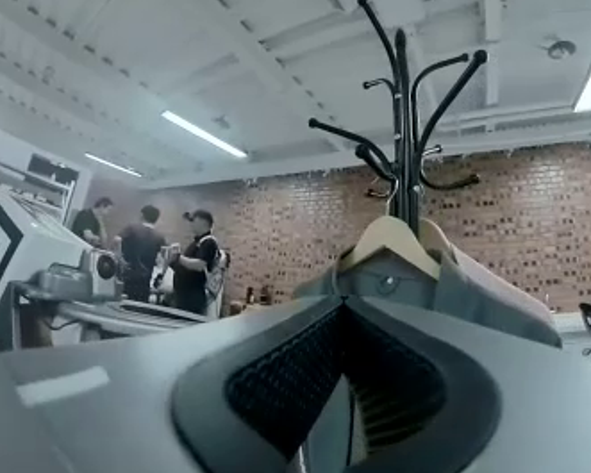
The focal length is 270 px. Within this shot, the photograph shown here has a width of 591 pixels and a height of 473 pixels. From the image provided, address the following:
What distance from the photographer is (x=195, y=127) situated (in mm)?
2812

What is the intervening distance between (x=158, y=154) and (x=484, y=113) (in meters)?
5.267

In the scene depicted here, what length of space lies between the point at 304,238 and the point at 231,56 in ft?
7.219

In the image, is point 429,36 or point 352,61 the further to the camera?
point 352,61

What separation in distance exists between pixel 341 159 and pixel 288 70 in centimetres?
135.2

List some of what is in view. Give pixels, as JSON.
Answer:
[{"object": "hanger", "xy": [393, 247]}]

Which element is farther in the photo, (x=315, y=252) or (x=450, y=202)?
(x=315, y=252)

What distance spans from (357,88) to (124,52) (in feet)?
7.964

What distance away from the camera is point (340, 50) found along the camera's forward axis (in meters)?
1.848

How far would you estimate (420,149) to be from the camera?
16.22 inches

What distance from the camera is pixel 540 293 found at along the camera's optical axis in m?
1.858

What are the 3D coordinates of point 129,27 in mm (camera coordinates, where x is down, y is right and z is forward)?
(-1722, -1590, 1822)

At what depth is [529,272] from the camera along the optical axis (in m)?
1.934

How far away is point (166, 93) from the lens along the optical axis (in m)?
2.834

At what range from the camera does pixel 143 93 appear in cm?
288.8

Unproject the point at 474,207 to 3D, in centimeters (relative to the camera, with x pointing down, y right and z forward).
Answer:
(-21.5, 174.0, 228.6)

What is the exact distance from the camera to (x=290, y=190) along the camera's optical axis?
3663mm
